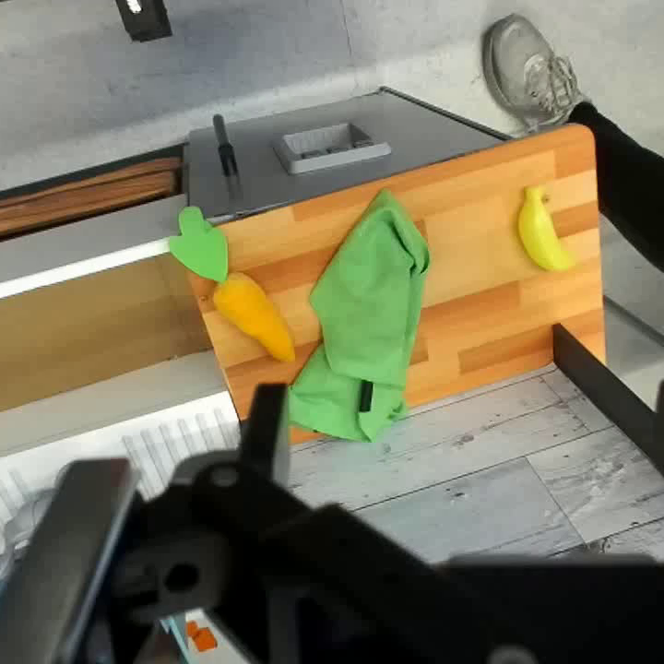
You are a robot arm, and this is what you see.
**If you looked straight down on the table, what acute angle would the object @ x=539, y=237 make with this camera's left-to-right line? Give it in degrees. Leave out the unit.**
58

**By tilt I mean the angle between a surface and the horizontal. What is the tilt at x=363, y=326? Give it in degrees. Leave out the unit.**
14

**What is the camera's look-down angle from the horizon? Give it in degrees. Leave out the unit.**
64

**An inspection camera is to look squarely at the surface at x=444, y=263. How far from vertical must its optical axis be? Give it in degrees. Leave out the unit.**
0

